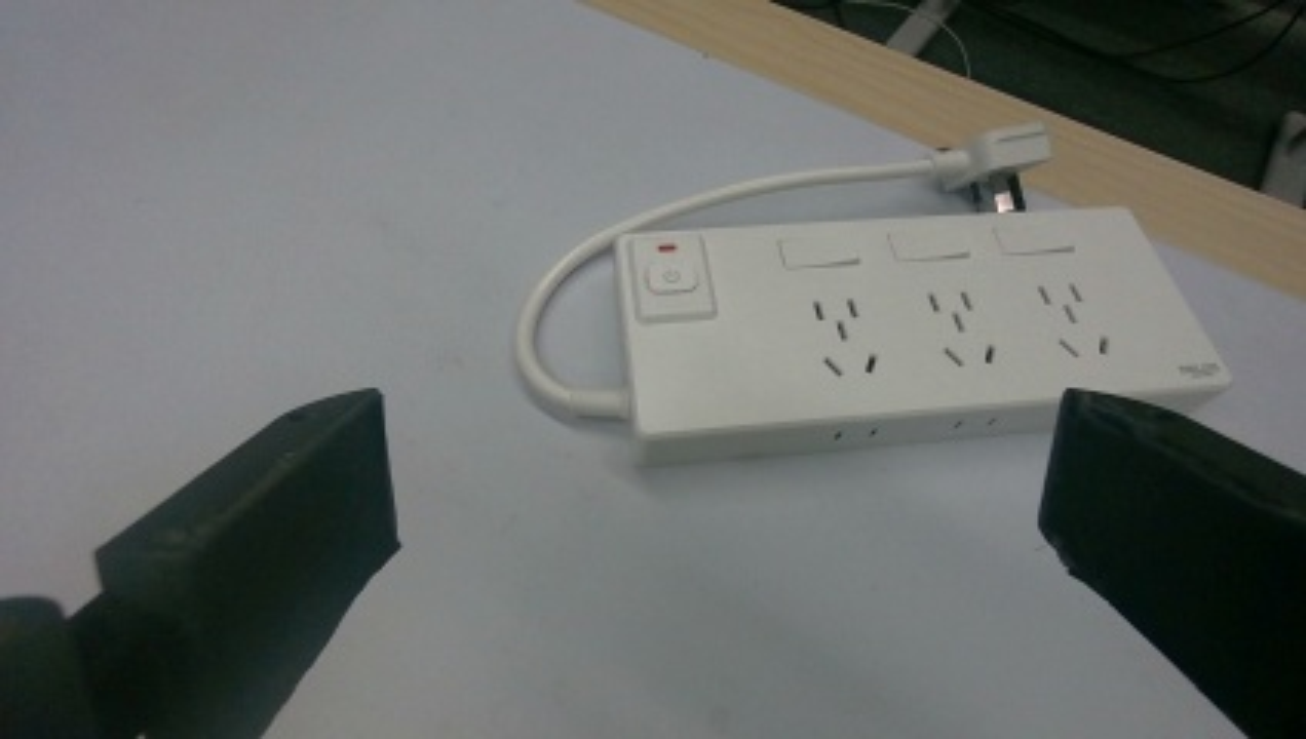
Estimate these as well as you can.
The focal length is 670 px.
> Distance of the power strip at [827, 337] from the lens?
23.6 centimetres
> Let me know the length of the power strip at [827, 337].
20.9 centimetres
